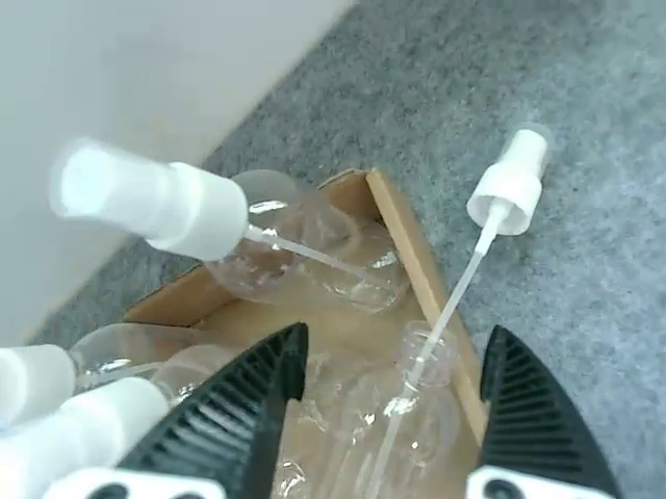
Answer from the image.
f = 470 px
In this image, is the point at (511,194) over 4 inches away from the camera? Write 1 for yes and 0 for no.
1
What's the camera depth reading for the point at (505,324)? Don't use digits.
Seven inches.
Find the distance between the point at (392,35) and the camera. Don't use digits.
Ten inches.
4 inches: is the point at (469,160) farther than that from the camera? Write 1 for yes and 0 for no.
1
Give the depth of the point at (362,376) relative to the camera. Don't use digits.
Eight inches.
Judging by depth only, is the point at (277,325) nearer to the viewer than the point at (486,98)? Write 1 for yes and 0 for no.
0
